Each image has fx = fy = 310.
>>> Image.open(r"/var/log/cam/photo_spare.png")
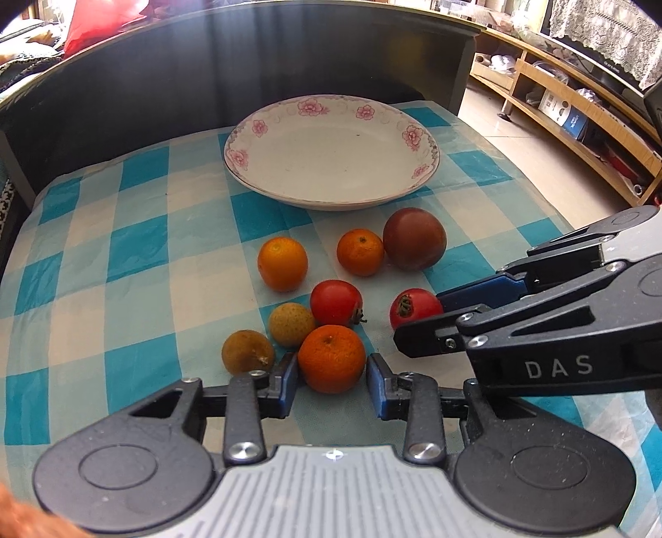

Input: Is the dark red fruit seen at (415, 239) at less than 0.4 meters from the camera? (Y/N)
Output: Y
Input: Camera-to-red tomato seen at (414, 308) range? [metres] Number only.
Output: 0.153
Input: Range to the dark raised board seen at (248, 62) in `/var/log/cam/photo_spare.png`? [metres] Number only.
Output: 0.251
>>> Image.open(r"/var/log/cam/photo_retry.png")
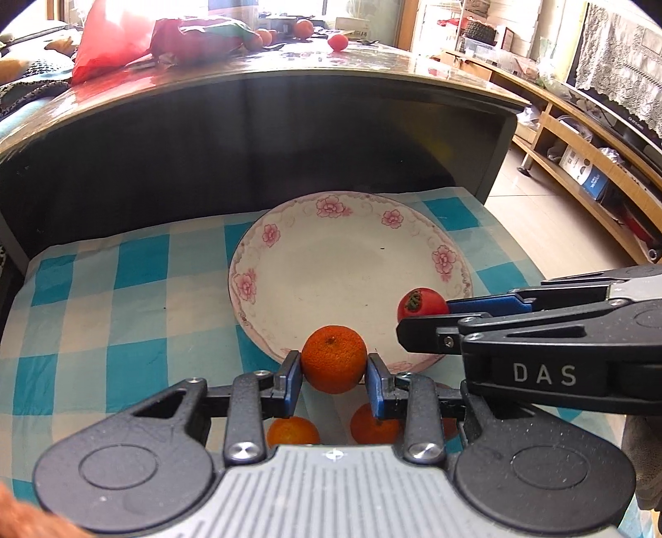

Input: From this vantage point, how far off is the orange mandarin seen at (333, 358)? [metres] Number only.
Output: 0.135
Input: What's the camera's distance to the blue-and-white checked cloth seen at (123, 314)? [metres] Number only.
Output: 0.212
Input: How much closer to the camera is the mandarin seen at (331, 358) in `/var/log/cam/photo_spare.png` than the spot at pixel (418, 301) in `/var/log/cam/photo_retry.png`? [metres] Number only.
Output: 0.024
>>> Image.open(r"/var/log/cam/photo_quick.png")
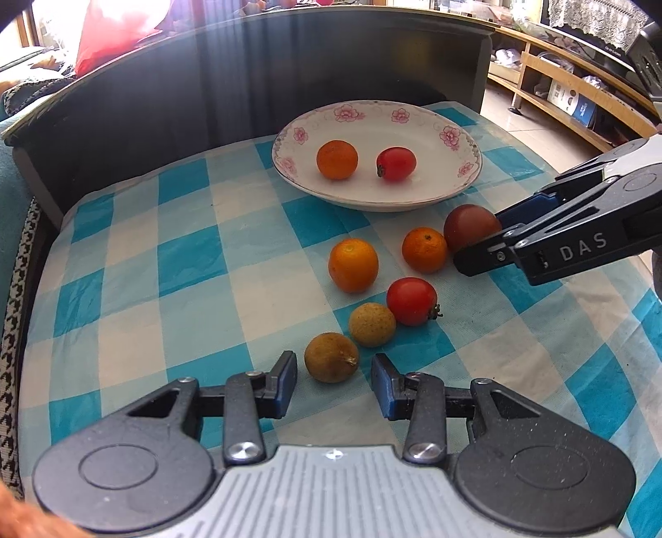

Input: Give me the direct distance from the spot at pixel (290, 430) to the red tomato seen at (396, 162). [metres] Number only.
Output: 0.206
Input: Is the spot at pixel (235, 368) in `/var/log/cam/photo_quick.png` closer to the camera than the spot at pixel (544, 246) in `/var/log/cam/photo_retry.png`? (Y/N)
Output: Y
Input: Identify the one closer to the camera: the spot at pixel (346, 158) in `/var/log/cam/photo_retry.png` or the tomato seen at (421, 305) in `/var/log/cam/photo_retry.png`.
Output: tomato seen at (421, 305) in `/var/log/cam/photo_retry.png`
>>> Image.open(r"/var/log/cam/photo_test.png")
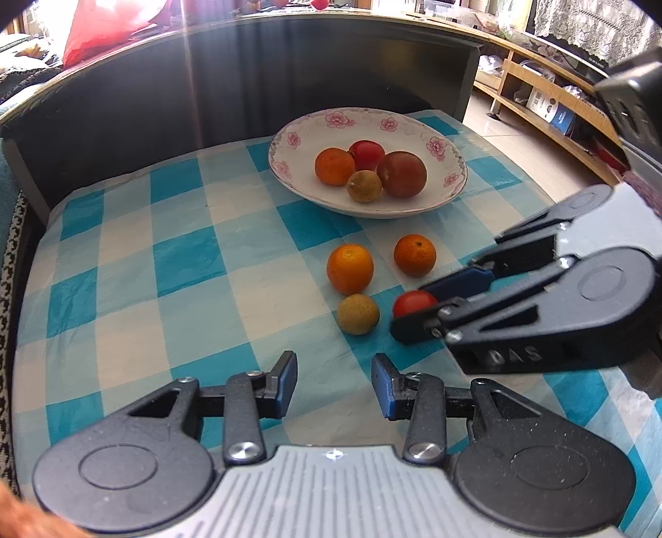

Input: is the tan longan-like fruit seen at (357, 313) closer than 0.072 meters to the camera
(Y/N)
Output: N
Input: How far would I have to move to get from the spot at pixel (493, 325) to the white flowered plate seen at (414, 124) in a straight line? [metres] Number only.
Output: 0.274
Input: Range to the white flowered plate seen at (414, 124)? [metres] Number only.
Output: 0.294
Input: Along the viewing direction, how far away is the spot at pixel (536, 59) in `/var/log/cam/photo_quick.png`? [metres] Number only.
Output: 0.746
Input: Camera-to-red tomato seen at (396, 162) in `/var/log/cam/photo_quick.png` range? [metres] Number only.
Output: 0.230
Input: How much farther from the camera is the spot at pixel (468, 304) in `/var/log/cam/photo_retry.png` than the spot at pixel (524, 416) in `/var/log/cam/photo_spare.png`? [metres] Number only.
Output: 0.092
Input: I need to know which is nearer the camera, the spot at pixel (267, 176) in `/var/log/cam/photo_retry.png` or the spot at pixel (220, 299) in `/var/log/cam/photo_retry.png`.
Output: spot at pixel (220, 299) in `/var/log/cam/photo_retry.png`
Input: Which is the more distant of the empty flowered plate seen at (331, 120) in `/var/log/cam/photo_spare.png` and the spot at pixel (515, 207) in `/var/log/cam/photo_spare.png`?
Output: empty flowered plate seen at (331, 120) in `/var/log/cam/photo_spare.png`
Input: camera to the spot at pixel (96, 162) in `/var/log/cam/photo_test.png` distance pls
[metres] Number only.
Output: 0.242
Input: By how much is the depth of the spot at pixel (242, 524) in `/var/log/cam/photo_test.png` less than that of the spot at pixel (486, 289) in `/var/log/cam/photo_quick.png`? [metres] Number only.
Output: 0.152
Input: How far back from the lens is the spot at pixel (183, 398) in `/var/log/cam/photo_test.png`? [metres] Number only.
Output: 0.079
